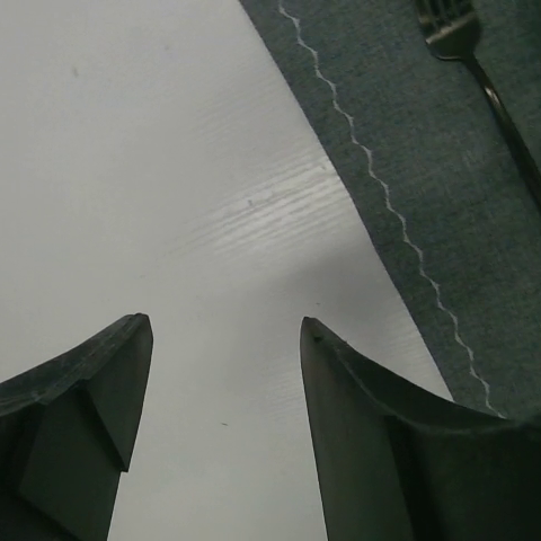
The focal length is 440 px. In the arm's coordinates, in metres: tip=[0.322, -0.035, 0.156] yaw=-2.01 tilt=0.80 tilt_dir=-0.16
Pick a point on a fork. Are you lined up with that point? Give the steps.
Fork: at (451, 27)
Going straight down, the gripper lands at: (296, 272)
Error right in the image ≈ 0.085 m
Error up in the image ≈ 0.139 m
Image right, in the arm's axes = (cos(yaw), sin(yaw)) = (cos(-2.01), sin(-2.01)) = (-0.425, -0.905)
Image up, in the arm's axes = (-sin(yaw), cos(yaw)) = (0.905, -0.425)
Move = error right * image right + error up * image up = 0.085 * (-0.425, -0.905) + 0.139 * (0.905, -0.425) = (0.090, -0.136) m
Goal = tip + move = (0.322, -0.035) + (0.090, -0.136) = (0.412, -0.171) m
Distance to move = sqrt(0.090^2 + (-0.136)^2) = 0.163 m
Lined up (within 0.02 m)? 0.163 >= 0.02, so no
